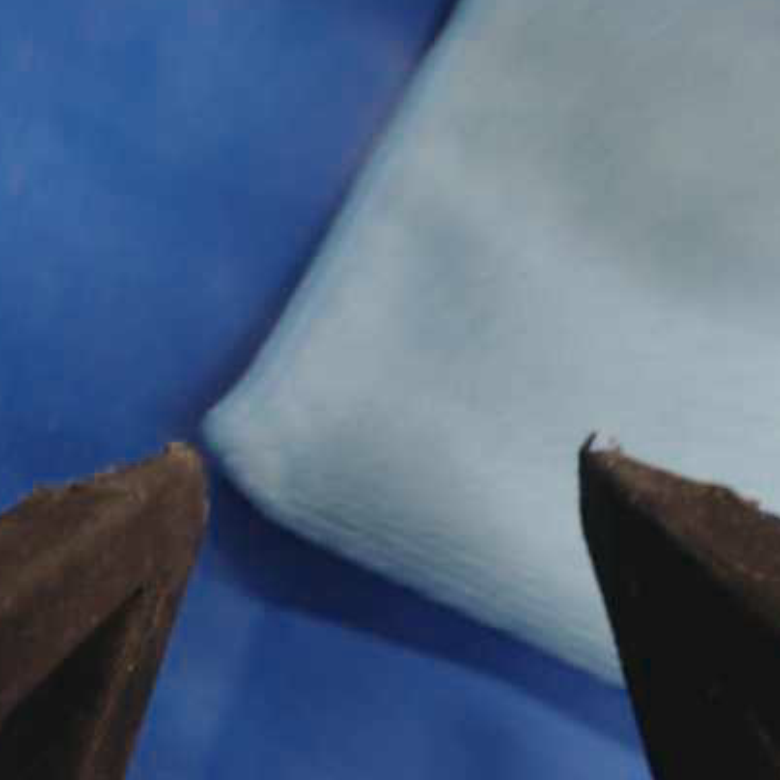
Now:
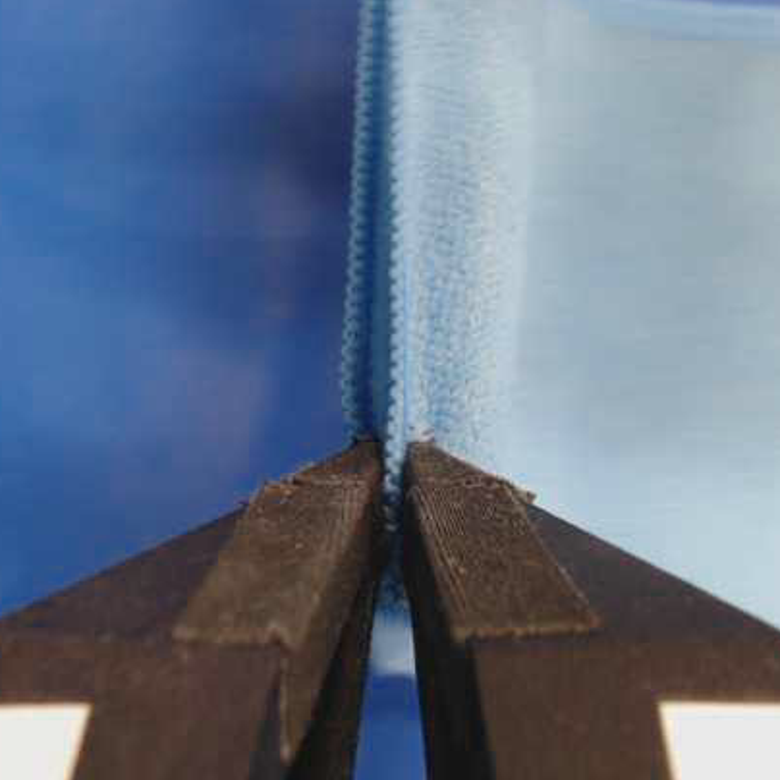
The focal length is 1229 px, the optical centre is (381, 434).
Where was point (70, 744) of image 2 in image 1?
moved
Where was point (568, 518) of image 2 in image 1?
moved
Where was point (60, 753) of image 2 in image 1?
moved
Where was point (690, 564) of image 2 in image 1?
moved
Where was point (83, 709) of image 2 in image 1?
moved
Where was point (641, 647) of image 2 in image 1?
on the gripper
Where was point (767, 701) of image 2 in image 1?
moved
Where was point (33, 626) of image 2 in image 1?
on the gripper
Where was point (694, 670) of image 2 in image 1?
on the gripper
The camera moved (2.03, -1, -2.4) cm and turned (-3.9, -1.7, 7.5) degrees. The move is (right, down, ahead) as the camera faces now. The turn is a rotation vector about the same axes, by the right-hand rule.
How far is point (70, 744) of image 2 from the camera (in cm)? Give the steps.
Match in image 1: it moved, so can't triangulate
Estimated depth ≈ 8.6 cm
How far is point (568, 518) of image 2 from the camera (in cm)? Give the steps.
Match in image 1: it moved, so can't triangulate
Estimated depth ≈ 13.4 cm
